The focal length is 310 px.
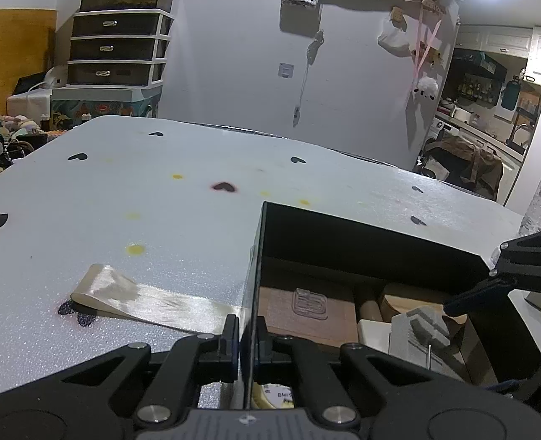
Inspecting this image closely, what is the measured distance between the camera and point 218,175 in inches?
15.83

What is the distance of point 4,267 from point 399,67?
4.393 feet

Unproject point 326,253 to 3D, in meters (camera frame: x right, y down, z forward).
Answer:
(0.042, 0.024, 0.227)

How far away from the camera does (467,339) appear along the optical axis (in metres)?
0.209

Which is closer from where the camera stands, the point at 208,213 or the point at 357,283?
the point at 357,283

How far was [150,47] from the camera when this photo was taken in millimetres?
858

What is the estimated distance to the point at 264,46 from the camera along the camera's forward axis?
1.062 metres

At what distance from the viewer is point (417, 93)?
1.119 meters

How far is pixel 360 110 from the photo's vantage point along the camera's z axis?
3.886 feet

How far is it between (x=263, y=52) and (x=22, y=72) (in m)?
0.939

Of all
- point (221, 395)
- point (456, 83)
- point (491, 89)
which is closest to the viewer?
point (221, 395)

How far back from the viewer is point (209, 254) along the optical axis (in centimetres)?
25.7

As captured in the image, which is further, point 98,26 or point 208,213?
point 98,26

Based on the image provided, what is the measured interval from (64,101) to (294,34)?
0.854 m

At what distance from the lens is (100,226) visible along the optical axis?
252 mm

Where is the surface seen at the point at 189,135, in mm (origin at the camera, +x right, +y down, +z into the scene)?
(-142, -152, 530)

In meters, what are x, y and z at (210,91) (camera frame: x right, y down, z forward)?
(-0.226, -0.509, 1.142)

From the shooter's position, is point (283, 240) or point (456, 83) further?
point (456, 83)

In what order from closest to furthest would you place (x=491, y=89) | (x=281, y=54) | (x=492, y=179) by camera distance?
(x=281, y=54), (x=492, y=179), (x=491, y=89)

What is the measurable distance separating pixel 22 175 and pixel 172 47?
96.9 centimetres

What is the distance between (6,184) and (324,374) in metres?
0.394

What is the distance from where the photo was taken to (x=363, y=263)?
231mm

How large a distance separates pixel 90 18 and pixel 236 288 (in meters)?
1.078
